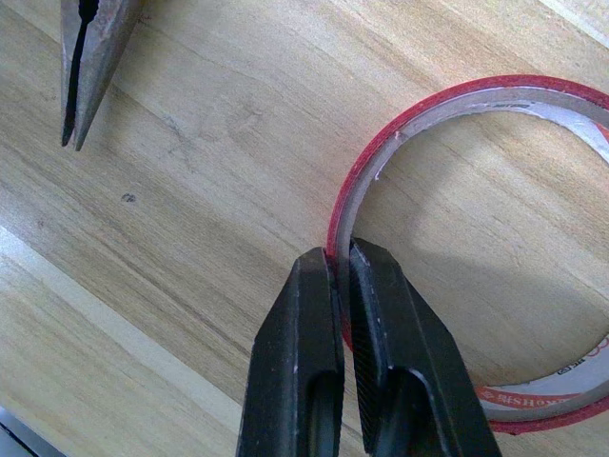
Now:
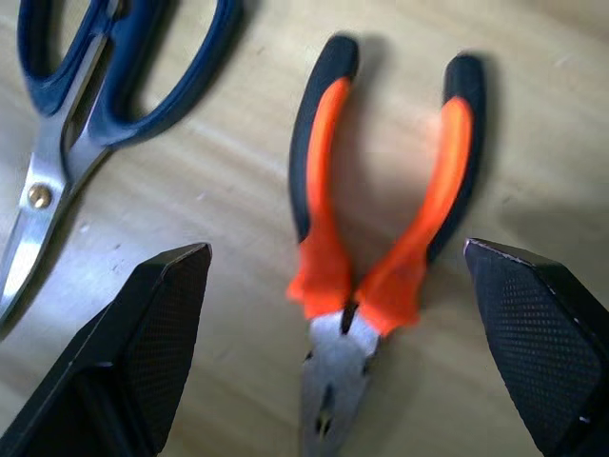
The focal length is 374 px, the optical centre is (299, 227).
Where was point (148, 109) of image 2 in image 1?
out of view
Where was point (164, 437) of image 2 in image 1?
on the gripper
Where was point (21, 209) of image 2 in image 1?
out of view
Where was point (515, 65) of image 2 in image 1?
out of view
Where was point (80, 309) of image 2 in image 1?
out of view
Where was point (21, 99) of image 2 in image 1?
out of view
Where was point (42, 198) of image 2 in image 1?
out of view
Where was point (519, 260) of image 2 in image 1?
on the gripper
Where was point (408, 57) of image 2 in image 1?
out of view
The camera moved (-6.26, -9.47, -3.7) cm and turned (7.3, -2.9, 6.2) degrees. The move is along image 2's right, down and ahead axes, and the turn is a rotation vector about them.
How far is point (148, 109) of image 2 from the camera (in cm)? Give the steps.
Match in image 1: out of view, so can't triangulate
Depth ≈ 14.6 cm
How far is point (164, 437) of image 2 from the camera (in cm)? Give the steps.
Match in image 1: it moves with the camera, so can't triangulate
Depth ≈ 7.0 cm
